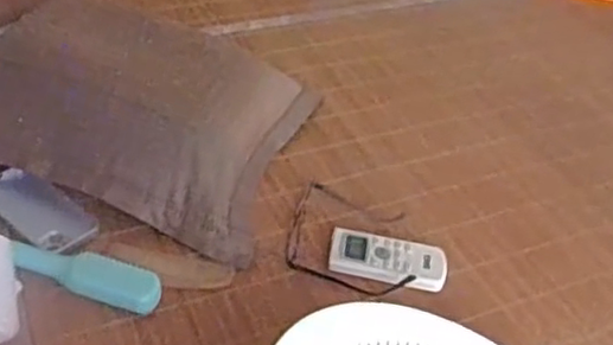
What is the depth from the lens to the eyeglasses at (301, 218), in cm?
82.8
